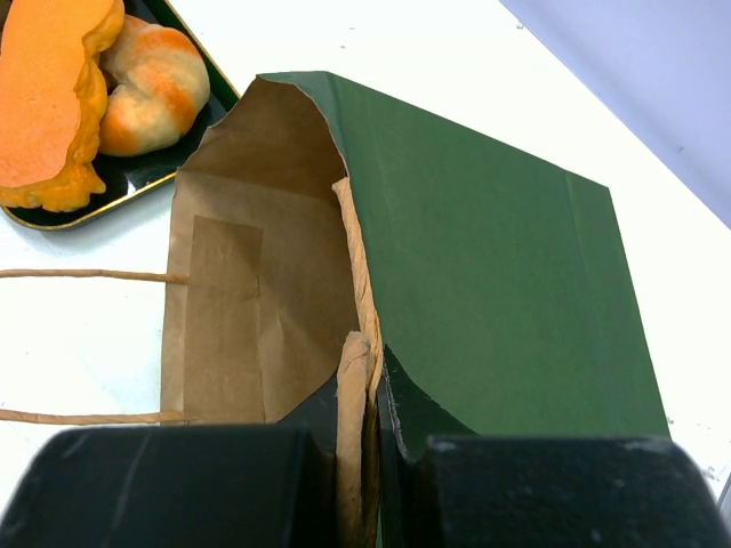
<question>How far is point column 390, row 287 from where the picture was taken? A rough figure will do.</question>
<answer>~16 cm</answer>
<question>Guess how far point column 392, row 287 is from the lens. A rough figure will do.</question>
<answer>~16 cm</answer>
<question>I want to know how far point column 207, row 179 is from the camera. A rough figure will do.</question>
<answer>~27 cm</answer>
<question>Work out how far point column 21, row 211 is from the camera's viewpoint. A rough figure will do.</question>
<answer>~30 cm</answer>
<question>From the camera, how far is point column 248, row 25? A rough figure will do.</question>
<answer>~41 cm</answer>
